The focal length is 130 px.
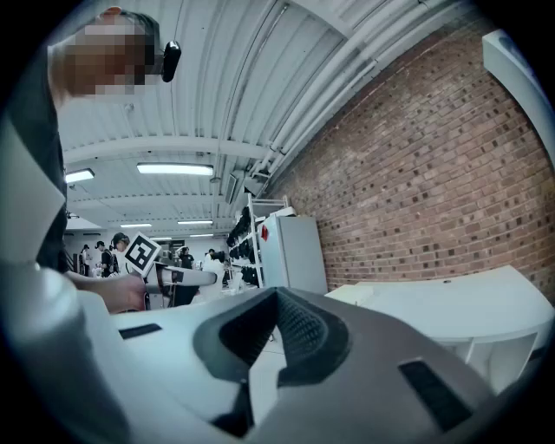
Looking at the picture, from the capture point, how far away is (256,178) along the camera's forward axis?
2426 millimetres

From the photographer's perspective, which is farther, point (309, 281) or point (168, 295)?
point (309, 281)

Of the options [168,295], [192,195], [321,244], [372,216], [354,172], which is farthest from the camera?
[192,195]

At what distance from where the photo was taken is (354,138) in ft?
3.48

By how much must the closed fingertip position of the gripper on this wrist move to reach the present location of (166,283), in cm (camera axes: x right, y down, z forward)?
(-21.6, 6.4, 8.8)

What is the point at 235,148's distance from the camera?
180.0 cm

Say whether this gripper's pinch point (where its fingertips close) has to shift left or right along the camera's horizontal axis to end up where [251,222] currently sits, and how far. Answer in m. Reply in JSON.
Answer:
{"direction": "left", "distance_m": 0.358}

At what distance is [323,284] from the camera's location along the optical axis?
4.355 feet

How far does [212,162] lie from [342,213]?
2348 mm

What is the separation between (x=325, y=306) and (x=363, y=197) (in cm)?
125.4

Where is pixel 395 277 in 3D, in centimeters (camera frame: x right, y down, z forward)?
(92.3, 43.2, 78.8)

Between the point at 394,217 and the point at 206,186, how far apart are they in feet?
11.37

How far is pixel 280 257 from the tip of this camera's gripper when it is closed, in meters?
1.08

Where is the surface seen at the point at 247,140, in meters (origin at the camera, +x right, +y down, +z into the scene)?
(-0.525, -1.366, 1.880)

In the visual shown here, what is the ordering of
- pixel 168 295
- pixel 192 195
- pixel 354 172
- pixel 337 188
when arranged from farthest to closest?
pixel 192 195, pixel 337 188, pixel 354 172, pixel 168 295

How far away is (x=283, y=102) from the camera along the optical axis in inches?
52.39

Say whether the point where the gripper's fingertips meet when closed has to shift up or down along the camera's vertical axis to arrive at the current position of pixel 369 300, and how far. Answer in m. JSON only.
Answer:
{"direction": "down", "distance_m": 0.441}

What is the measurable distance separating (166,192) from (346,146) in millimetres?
3850

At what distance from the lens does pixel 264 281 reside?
1507mm

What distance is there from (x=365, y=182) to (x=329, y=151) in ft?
2.02

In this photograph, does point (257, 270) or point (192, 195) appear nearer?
point (257, 270)

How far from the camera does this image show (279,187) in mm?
2384

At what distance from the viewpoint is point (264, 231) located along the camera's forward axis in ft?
4.52

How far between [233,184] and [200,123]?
4.218 feet

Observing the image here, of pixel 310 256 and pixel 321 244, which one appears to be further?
pixel 321 244

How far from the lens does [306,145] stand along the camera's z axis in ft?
5.55

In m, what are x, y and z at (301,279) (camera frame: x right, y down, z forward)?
(0.210, 0.547, 1.205)
